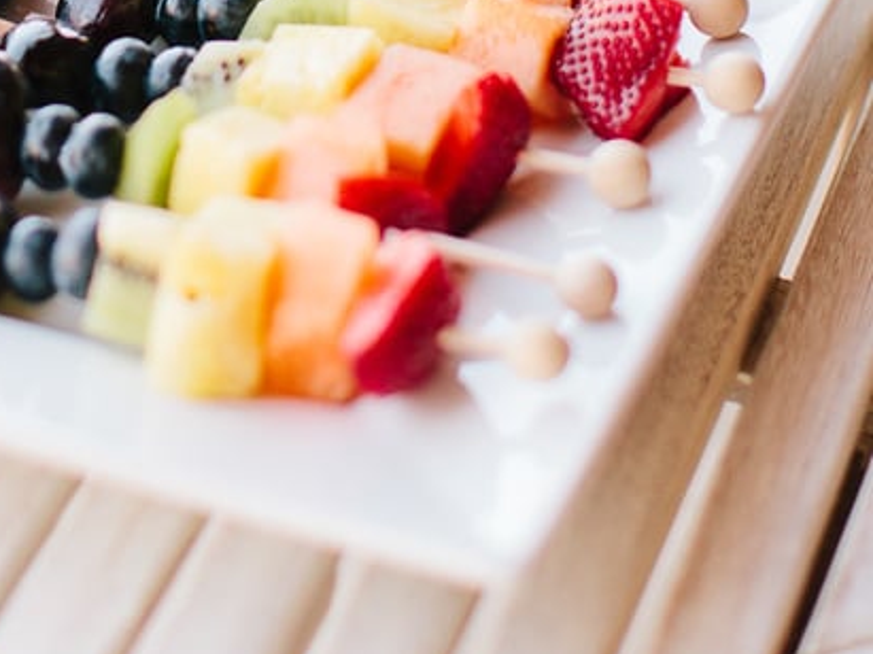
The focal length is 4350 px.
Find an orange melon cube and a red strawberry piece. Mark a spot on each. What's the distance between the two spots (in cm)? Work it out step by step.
Orange melon cube: pixel (315, 300), depth: about 61.1 cm
Red strawberry piece: pixel (619, 43), depth: about 66.0 cm
Gap across the image: about 6.0 cm
Depth gap = 66.0 - 61.1 = 4.9 cm
Distance = sqrt(gap across the image^2 + depth gap^2) = sqrt(6.0^2 + 4.9^2) = 7.7 cm
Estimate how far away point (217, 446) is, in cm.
60.0
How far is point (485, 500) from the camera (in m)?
0.59
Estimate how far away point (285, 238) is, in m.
0.62
